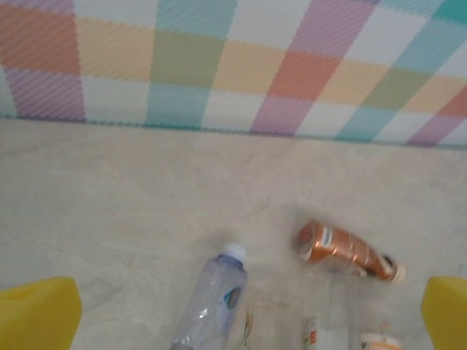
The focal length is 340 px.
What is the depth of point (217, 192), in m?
0.504
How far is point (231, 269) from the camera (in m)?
0.400
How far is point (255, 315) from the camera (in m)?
0.423
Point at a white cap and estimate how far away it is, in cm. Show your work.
Pixel: (234, 250)
Edge pixels: (225, 246), (245, 256)
Size in pixels = sqrt((245 - 225)^2 + (256 - 246)^2) = 22 px
Real size: about 2.7 cm
Depth = focal length * real size / size in pixels = 340 * 2.7 / 22 = 41.7 cm
